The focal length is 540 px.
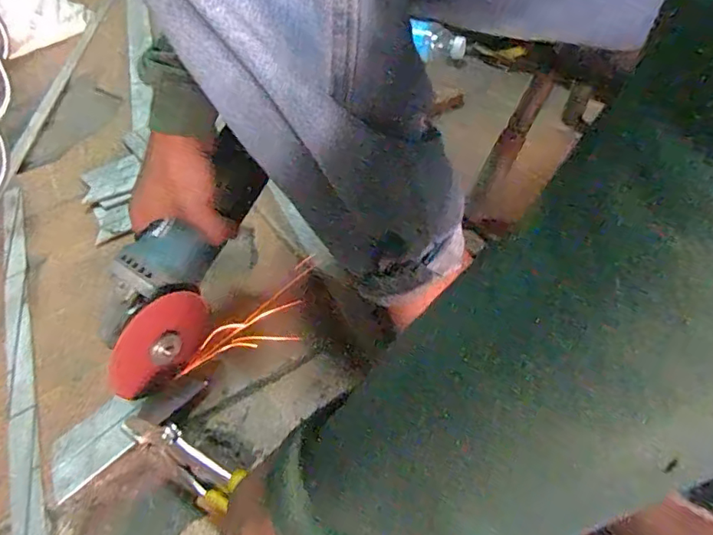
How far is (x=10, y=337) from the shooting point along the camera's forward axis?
50.5 cm

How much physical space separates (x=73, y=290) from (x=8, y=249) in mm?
127

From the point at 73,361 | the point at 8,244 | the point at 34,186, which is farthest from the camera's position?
the point at 34,186

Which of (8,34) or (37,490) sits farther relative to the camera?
(8,34)

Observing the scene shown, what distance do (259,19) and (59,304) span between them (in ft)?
1.453

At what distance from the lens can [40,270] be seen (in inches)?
22.69

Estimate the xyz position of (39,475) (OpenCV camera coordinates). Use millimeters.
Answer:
(-254, 165, 407)

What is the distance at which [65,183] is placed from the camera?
68.8cm

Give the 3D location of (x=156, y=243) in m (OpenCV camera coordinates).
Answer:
(-0.164, -0.020, 0.420)

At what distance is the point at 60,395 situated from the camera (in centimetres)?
46.0

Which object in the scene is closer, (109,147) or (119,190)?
(119,190)

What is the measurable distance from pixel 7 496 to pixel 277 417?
0.715ft

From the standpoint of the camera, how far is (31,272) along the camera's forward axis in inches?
22.54

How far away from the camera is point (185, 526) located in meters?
0.384

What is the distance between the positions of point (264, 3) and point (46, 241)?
1.716 ft

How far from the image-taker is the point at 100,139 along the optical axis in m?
0.780

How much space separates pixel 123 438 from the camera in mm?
407

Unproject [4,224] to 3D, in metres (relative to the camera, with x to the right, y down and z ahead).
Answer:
(-0.443, -0.055, 0.631)

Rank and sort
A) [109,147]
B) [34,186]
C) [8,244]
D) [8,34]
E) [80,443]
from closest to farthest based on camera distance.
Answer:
1. [80,443]
2. [8,244]
3. [34,186]
4. [109,147]
5. [8,34]

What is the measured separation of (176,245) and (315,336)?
151 mm

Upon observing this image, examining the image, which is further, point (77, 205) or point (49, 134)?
point (49, 134)

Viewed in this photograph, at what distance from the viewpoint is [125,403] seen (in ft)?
1.400

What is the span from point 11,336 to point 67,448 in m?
0.179
